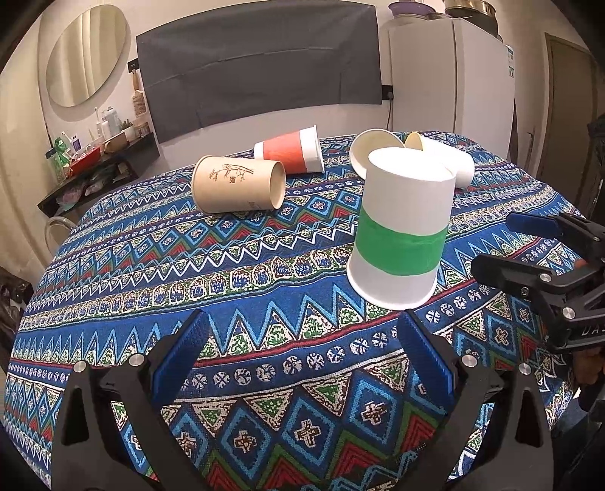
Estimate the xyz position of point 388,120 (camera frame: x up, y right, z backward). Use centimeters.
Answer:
(69.6, 47.3, -108.5)

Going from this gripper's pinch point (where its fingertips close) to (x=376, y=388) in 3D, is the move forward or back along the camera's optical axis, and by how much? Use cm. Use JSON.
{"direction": "back", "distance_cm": 2.4}

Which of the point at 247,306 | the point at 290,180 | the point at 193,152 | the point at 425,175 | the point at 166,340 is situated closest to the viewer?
the point at 166,340

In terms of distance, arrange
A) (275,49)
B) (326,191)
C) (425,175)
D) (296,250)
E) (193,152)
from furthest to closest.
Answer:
1. (193,152)
2. (275,49)
3. (326,191)
4. (296,250)
5. (425,175)

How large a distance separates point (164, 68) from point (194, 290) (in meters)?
1.098

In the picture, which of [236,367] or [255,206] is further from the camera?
[255,206]

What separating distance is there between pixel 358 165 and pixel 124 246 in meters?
0.329

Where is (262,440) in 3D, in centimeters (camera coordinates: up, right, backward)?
(-10.2, -2.1, -8.9)

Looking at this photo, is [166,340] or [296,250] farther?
[296,250]

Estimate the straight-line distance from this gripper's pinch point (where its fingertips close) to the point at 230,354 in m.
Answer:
0.057

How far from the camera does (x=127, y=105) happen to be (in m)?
0.707

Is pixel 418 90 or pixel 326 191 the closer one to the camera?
pixel 326 191

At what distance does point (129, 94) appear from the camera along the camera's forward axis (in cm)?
68.0

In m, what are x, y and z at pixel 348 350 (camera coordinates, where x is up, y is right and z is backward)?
(-0.062, 0.028, -0.128)

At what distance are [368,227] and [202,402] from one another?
5.73 inches

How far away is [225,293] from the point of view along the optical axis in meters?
0.172

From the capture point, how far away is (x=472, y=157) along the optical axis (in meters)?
0.372

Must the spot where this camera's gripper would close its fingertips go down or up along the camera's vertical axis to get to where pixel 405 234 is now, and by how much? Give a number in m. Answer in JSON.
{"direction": "up", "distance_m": 0.041}

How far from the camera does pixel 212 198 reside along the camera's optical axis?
0.224 meters

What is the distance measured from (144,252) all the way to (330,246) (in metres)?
0.205

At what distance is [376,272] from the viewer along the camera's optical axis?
141mm

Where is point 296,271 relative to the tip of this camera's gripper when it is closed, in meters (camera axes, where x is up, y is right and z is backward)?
(0.015, -0.004, -0.054)

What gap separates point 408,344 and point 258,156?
0.943 feet

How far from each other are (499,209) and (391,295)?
23.8 centimetres

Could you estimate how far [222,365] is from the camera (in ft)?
0.413

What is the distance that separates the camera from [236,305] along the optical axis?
16.3 cm

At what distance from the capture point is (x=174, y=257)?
210mm
